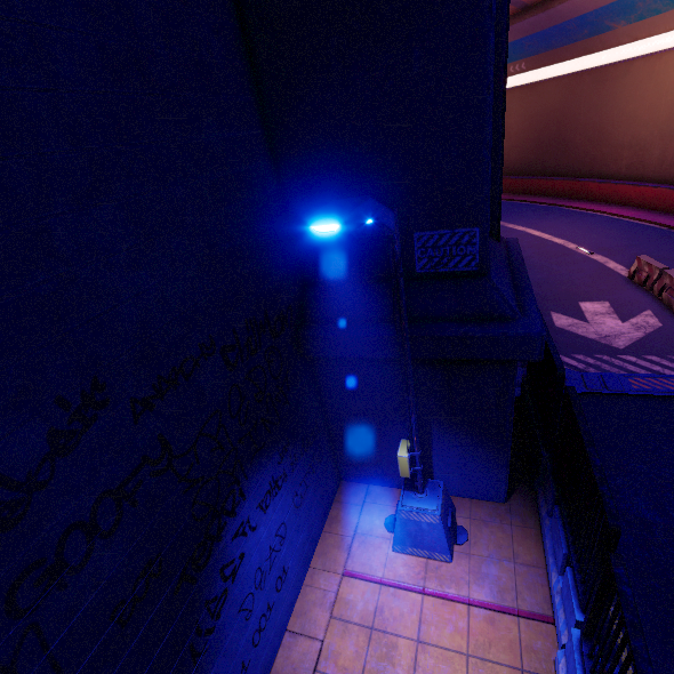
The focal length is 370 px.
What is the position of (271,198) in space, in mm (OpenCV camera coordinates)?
(-941, -2000, 5388)

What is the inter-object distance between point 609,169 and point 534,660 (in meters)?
28.6

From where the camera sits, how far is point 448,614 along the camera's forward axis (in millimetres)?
5478

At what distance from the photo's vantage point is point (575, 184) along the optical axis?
25801 millimetres

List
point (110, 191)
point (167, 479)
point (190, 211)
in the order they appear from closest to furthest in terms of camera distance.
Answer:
point (110, 191)
point (167, 479)
point (190, 211)

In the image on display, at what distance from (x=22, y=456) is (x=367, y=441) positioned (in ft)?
18.4

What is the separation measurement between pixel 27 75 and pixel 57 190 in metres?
0.71

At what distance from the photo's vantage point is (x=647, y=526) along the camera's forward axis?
6211 mm

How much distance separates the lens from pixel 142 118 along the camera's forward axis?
132 inches

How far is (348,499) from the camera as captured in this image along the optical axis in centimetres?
762

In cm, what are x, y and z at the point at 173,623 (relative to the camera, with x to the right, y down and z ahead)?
(-163, 286, 360)

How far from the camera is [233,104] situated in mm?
4587

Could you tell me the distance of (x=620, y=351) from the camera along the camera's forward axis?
10546 mm

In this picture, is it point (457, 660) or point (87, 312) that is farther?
point (457, 660)

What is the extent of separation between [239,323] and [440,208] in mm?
3130

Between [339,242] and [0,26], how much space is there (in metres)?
4.02

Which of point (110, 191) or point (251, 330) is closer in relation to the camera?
point (110, 191)

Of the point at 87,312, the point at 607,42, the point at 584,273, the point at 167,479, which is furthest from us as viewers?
the point at 607,42

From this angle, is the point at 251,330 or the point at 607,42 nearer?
the point at 251,330

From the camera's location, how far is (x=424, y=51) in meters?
4.29

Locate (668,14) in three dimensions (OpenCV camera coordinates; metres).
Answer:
(16.40, -15.89, 18.13)

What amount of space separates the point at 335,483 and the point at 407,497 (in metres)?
2.01

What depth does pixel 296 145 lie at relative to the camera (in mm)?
5264
